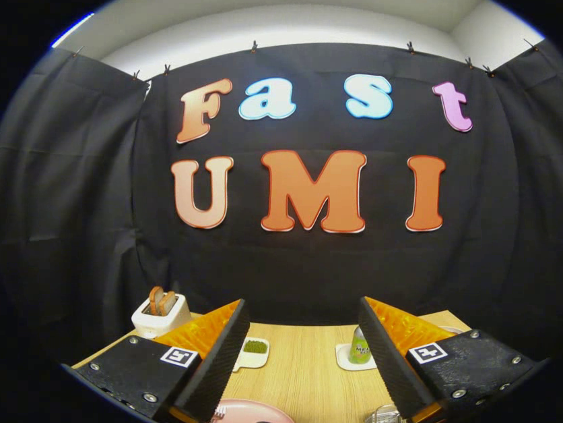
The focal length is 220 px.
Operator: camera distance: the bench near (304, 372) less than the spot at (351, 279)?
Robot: Yes.
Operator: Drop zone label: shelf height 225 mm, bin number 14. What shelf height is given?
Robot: 225 mm
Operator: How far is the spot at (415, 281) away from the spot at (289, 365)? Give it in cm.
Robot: The distance is about 56.5 cm.
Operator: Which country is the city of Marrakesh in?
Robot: Marrakesh is in Morocco.
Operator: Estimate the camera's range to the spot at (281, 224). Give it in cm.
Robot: 76.6 cm or so.
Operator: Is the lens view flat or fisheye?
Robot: Fisheye, with dark corners
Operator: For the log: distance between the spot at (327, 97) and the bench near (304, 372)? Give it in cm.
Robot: Roughly 102.3 cm in a straight line.
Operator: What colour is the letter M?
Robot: The letter M is orange.
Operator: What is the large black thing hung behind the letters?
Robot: It is a cloth backdrop or curtain.
